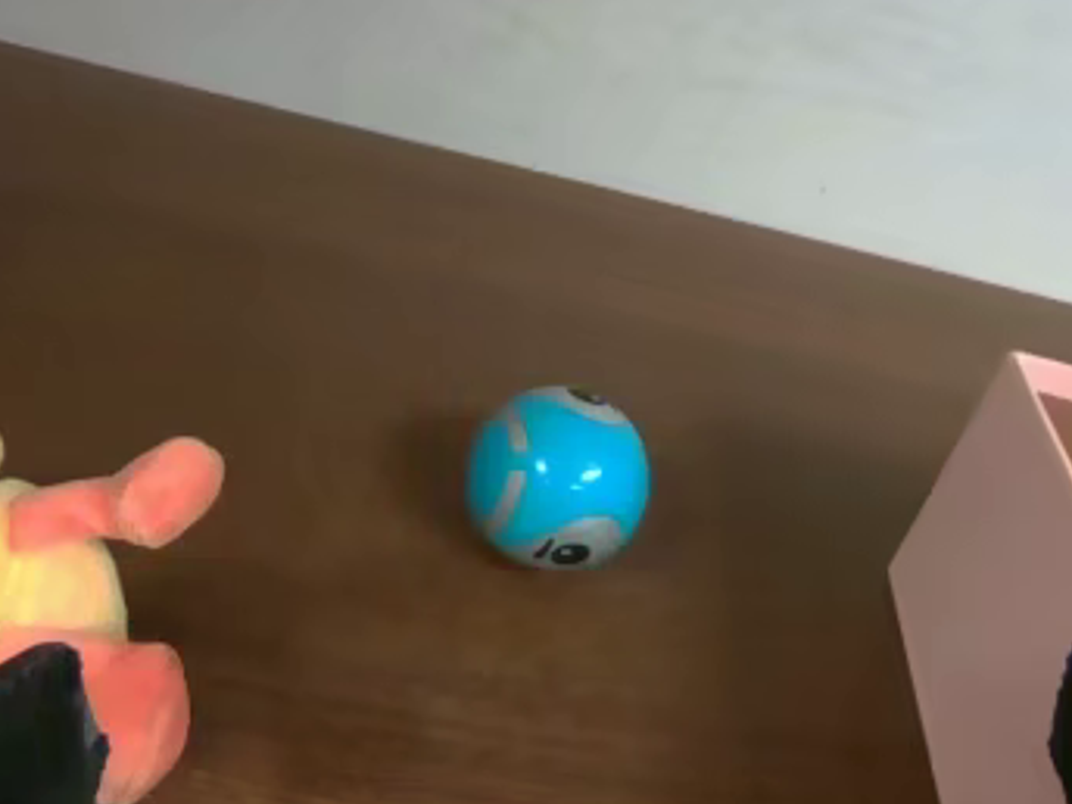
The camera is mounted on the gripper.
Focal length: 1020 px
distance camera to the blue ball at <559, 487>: 31.0 cm
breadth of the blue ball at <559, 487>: 5.7 cm
